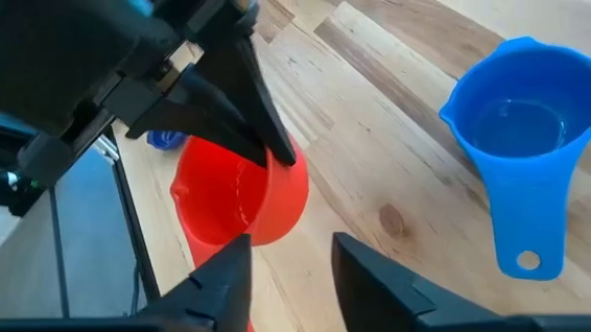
1. fingers -> the blue cup at <515, 113>: lateral, vertical, depth? (in centimetres) Just the number. Use signs: + is right and down and forward.
16.8, -2.3, 14.6
2. In the approach direction, what's the distance between the fingertips and the red cup at <237, 198>? (in centimetres) Just the number.
11.9
3. Would a move to the left bring the gripper in line with the red cup at <237, 198>? Answer yes or no.
Yes
